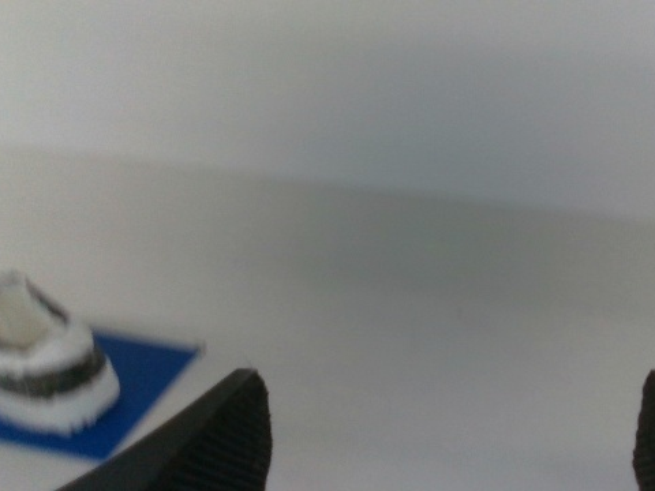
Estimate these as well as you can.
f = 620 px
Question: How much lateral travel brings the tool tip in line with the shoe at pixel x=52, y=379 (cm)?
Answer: Just about 20.1 cm left.

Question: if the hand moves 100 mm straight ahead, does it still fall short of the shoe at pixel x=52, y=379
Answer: yes

